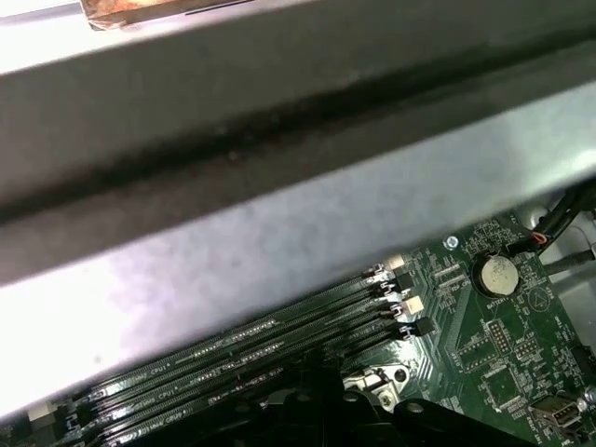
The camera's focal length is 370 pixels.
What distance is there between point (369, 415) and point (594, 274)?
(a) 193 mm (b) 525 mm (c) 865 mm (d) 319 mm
(a) 193 mm
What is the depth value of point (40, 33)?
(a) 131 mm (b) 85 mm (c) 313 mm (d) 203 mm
(d) 203 mm
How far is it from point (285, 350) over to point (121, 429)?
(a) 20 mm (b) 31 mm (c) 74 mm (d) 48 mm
(c) 74 mm
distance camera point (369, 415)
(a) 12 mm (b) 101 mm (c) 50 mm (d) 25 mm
(b) 101 mm
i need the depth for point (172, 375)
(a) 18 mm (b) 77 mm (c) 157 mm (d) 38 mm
(c) 157 mm
